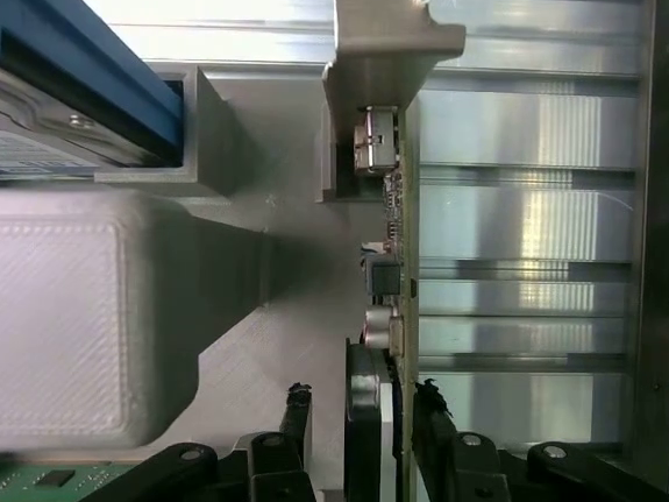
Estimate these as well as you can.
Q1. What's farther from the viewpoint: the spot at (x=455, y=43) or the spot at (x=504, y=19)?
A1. The spot at (x=504, y=19).

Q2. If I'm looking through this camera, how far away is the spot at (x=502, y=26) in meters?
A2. Around 0.192 metres.

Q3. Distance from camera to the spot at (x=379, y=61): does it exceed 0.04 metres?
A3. Yes.

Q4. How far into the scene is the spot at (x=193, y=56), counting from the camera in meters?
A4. Around 0.193 metres.

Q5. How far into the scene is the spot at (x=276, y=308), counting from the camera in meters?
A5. Around 0.188 metres.

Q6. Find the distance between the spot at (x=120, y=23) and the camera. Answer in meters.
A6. Around 0.193 metres.

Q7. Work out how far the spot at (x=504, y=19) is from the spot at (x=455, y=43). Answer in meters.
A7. Around 0.151 metres.

